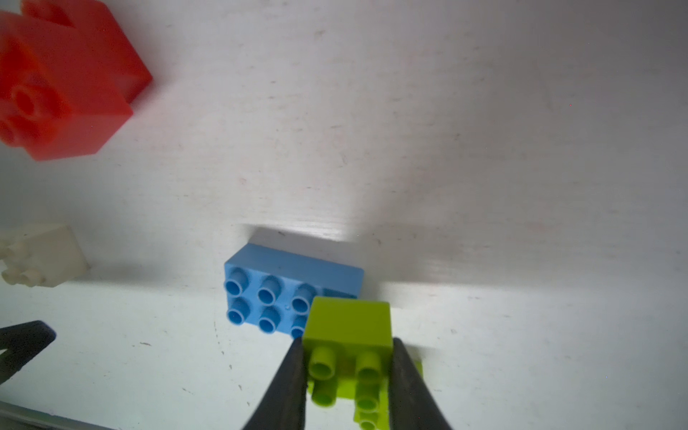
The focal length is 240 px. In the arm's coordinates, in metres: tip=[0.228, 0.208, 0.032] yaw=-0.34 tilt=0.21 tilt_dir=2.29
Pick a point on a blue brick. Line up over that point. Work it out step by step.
Blue brick: at (273, 281)
Where the gripper would land: (345, 351)
Gap right in the image ≈ -0.033 m
Gap up in the image ≈ 0.019 m
Image right, in the arm's axes = (cos(yaw), sin(yaw)) = (cos(-0.34), sin(-0.34)) = (0.943, -0.333)
Image up, in the arm's axes = (-sin(yaw), cos(yaw)) = (0.333, 0.943)
Move = gap right × image right + gap up × image up = -0.033 × (0.943, -0.333) + 0.019 × (0.333, 0.943) = (-0.025, 0.029) m
New position = tip + move = (0.228, 0.208) + (-0.025, 0.029) = (0.203, 0.237) m
Length of the move = √((-0.025)² + 0.029²) = 0.038 m
Lined up before moving (within 0.02 m)? 0.038 ≥ 0.02, so no
